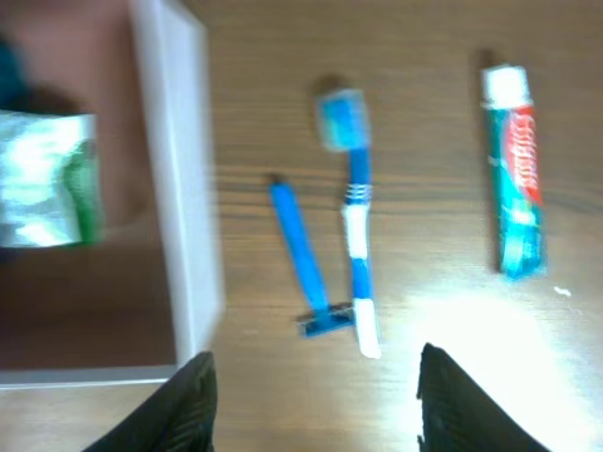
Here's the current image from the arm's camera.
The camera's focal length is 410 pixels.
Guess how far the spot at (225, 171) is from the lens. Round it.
It's roughly 11 inches from the lens.
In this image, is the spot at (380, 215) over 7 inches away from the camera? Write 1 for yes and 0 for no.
1
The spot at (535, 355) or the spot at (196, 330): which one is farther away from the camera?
Looks like the spot at (535, 355).
